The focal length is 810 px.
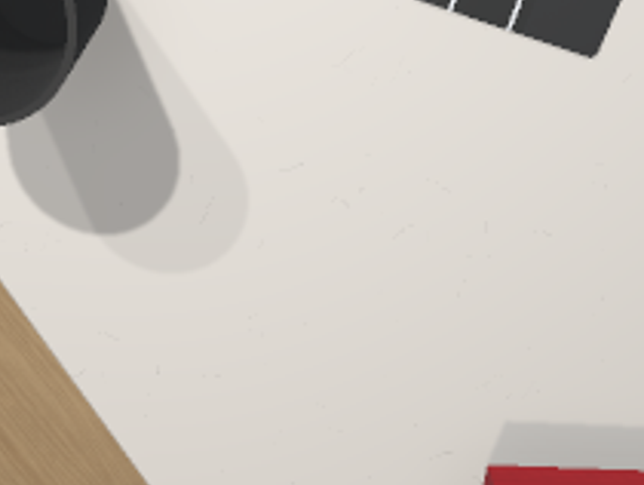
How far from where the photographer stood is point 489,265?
1.305 feet

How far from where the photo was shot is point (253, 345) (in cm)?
41.1

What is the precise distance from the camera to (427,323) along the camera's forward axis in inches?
16.09

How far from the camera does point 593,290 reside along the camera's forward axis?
404 mm
